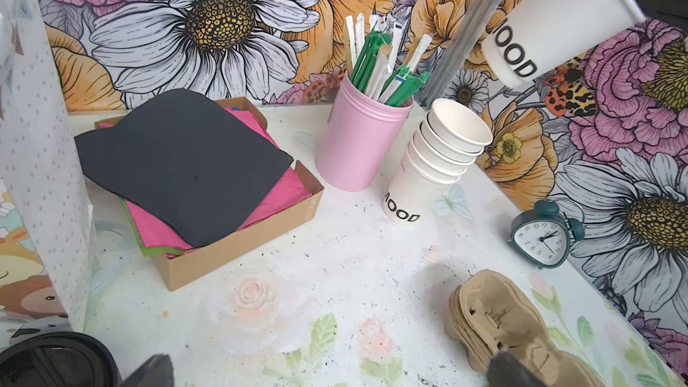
Which half of the photo could you skip when looking for the black napkin at (182, 166), left or right?
Answer:
right
Suppose the black napkin at (182, 166) and a cup placed at the exact middle of the image trade positions. Which way does the black napkin at (182, 166) travel, right or left?
Answer:
right
